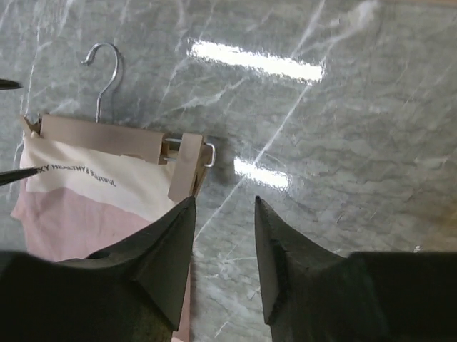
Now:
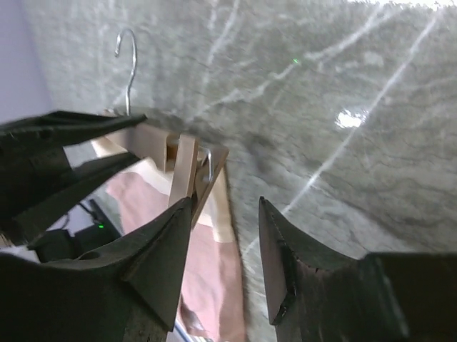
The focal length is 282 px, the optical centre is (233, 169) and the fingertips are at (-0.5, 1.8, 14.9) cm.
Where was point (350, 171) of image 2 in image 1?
[283, 147]
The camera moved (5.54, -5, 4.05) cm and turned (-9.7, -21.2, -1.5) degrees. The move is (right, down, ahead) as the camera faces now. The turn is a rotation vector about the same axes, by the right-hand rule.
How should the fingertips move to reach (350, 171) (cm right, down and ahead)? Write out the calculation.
Match in image 1: (283, 147)
Lens distortion: small
Corrected for the turn = (283, 147) rotated by (9.7, 21.2, 1.5) degrees = (410, 93)
Disparity in y = 93 − 171 = -78 px
Pixels from centre = 93 − 169 = -76 px
Depth = (focal length × move down − pixels from centre × move ahead) / disparity = (282 × (-5) − (-76) × 4.05) / (-78) = (-1410 − (-307.8)) / (-78) = -1102.2 / (-78) = 14.1 cm
Right of the camera = (x − centre x) × depth / focal length = (350 − 233) × 14.1 / 282 = 5.9 cm
Down from the camera = (y − centre y) × depth / focal length = (171 − 169) × 14.1 / 282 = 0.1 cm
Offset = (right, down, depth) − fingertips = (5.9, 0.1, 14.1) − (-0.5, 1.8, 14.9) = (6.4, -1.7, -0.8) cm
Between the fingers? no
